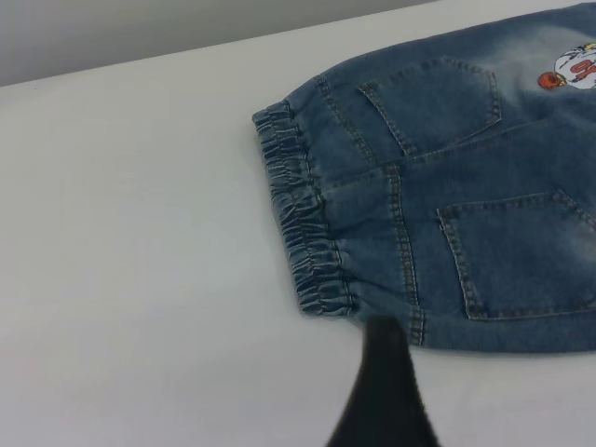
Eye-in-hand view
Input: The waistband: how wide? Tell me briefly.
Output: 1.8 inches
